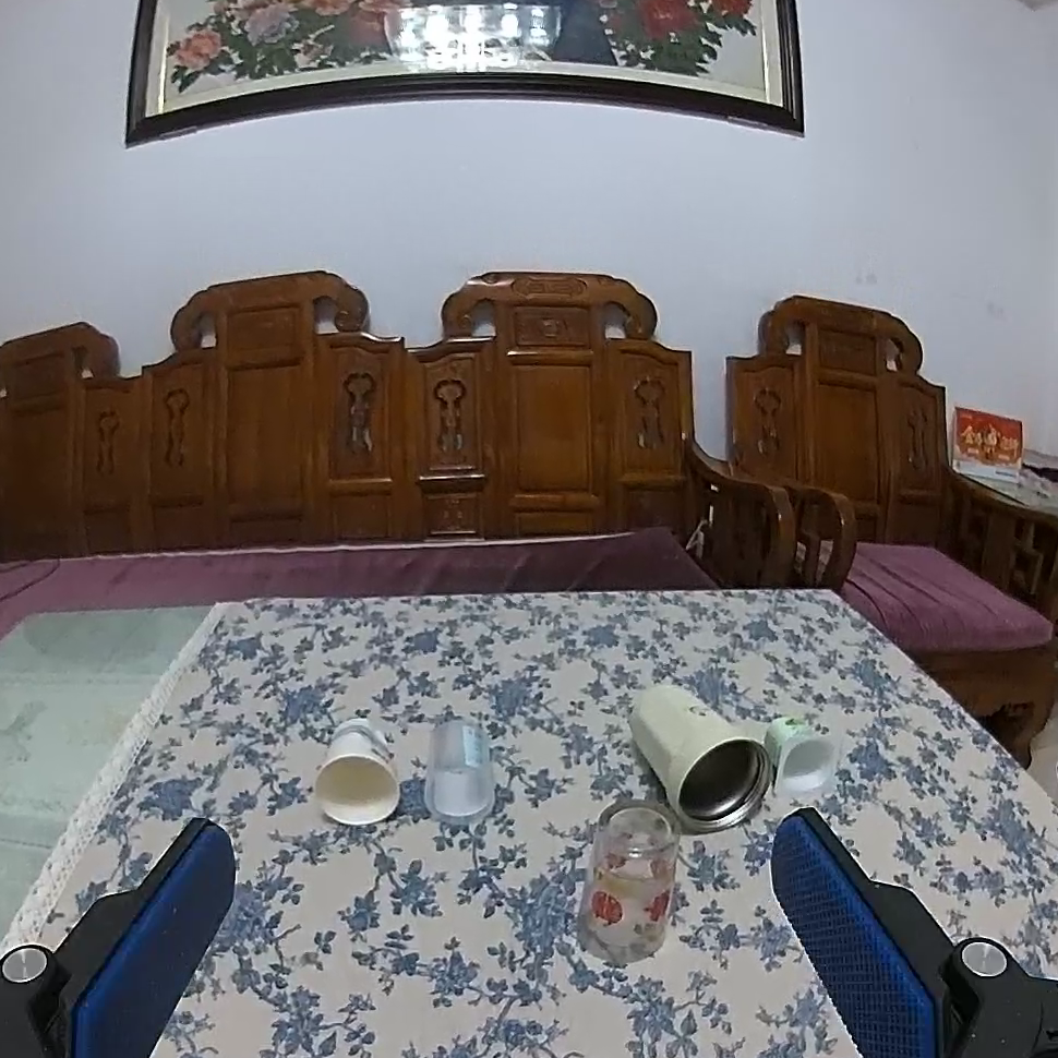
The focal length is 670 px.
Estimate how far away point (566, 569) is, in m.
1.397
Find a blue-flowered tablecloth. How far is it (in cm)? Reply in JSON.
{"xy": [464, 1004], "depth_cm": 39.1}
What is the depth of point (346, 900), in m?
0.472
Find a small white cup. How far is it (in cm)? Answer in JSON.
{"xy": [804, 755], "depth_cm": 56.9}
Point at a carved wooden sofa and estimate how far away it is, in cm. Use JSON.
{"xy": [333, 458], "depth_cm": 156.1}
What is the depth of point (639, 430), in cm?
157.6
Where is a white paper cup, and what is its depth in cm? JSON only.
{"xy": [357, 777], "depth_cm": 53.9}
